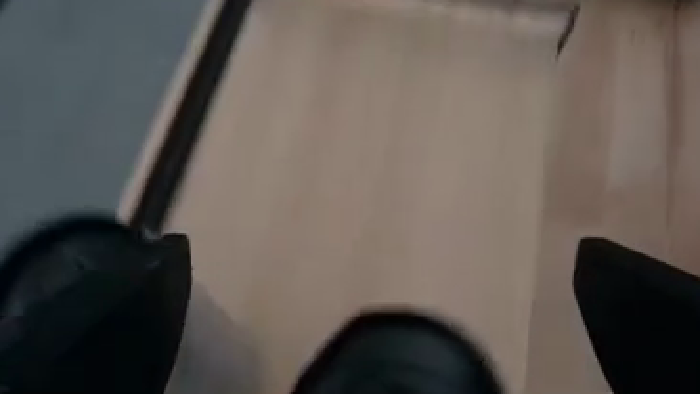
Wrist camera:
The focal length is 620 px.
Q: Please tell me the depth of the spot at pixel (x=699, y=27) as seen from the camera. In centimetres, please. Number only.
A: 56.0
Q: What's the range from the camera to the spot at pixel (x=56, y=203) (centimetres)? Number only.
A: 140.4
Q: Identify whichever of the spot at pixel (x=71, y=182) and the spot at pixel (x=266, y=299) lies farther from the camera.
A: spot at pixel (x=71, y=182)
